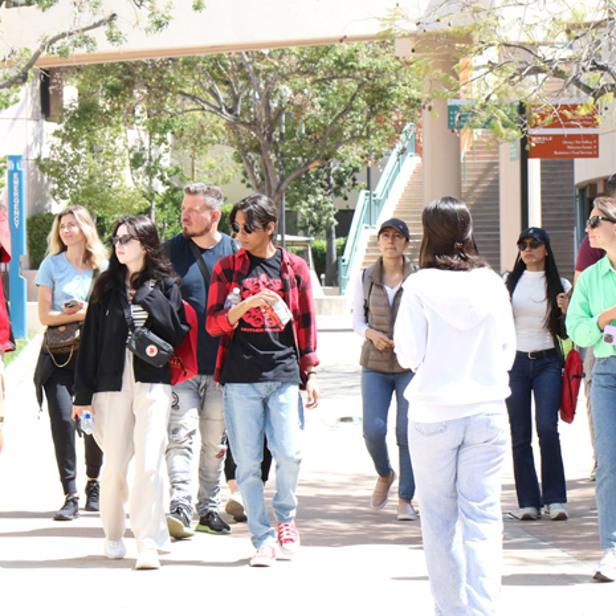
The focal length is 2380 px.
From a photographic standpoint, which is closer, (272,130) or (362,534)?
(362,534)

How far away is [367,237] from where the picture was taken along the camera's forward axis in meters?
70.6

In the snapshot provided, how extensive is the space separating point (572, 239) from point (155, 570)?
169 ft

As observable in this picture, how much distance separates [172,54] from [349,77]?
1234cm

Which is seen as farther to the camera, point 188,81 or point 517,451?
point 188,81

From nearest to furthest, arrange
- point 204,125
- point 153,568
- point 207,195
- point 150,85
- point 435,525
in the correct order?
point 435,525, point 153,568, point 207,195, point 150,85, point 204,125

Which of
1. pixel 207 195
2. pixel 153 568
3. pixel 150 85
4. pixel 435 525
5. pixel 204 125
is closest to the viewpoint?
pixel 435 525

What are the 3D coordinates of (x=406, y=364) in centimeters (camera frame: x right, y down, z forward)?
(41, 24, 988)

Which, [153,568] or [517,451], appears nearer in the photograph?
[153,568]

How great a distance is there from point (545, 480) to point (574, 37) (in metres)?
9.37

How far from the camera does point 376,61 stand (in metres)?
59.8

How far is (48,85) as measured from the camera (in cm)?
7785

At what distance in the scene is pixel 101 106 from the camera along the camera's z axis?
69969 millimetres

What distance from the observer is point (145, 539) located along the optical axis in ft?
41.7

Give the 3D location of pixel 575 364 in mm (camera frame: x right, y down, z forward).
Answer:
(1732, 368, 15439)

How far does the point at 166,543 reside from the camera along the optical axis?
1301cm

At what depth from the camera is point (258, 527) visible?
514 inches

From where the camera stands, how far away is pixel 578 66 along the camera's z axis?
2237 cm

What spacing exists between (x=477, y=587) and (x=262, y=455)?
457cm

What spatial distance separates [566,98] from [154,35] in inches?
669

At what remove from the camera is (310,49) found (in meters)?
60.0

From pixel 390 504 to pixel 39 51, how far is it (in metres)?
25.1

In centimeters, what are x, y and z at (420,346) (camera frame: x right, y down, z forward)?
(47, 16, 988)
